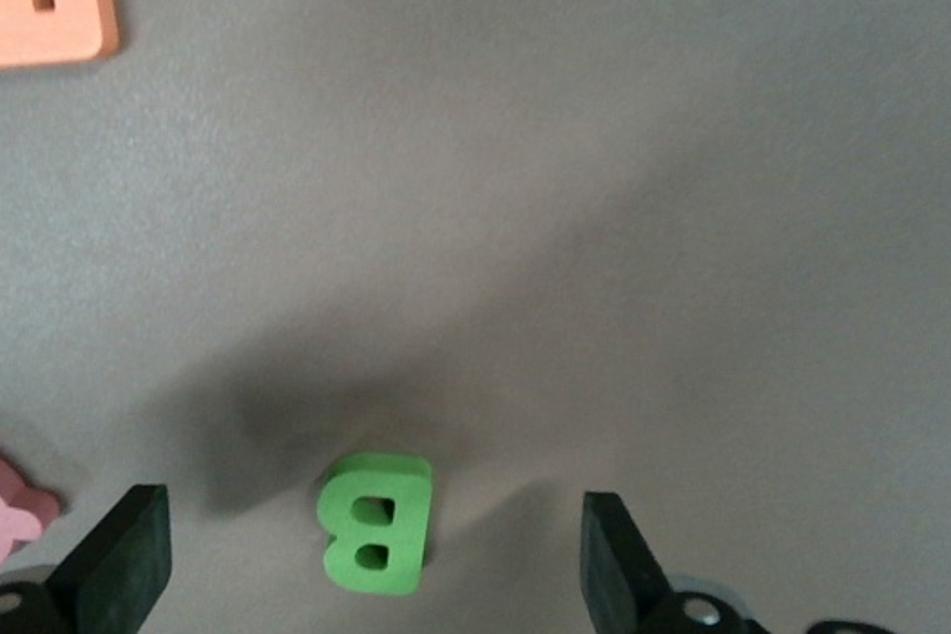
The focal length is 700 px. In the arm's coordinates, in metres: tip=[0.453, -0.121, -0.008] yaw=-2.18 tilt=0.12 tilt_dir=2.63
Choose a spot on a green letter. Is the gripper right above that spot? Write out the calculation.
Green letter: pixel (375, 495)
Going straight down, the gripper lands at: (376, 525)
Offset right in the image ≈ 0.001 m
Offset up in the image ≈ 0.013 m
Image right, in the arm's axes = (cos(yaw), sin(yaw)) = (cos(-2.18), sin(-2.18)) = (-0.572, -0.820)
Image up, in the arm's axes = (-sin(yaw), cos(yaw)) = (0.820, -0.572)
Move = offset right × image right + offset up × image up = 0.001 × (-0.572, -0.820) + 0.013 × (0.820, -0.572) = (0.010, -0.008) m
New position = tip + move = (0.453, -0.121) + (0.010, -0.008) = (0.463, -0.129) m
Length of the move = √(0.010² + (-0.008)²) = 0.013 m
Lined up (within 0.02 m)? 0.013 < 0.02, so yes
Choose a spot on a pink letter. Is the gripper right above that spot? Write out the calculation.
Pink letter: pixel (9, 513)
Going straight down, the gripper lands at: (376, 525)
Offset right in the image ≈ -0.080 m
Offset up in the image ≈ 0.010 m
Image right, in the arm's axes = (cos(yaw), sin(yaw)) = (cos(-2.18), sin(-2.18)) = (-0.572, -0.820)
Image up, in the arm's axes = (-sin(yaw), cos(yaw)) = (0.820, -0.572)
Move = offset right × image right + offset up × image up = -0.080 × (-0.572, -0.820) + 0.010 × (0.820, -0.572) = (0.054, 0.060) m
New position = tip + move = (0.453, -0.121) + (0.054, 0.060) = (0.507, -0.061) m
Length of the move = √(0.054² + 0.060²) = 0.081 m
Lined up (within 0.02 m)? 0.081 ≥ 0.02, so no
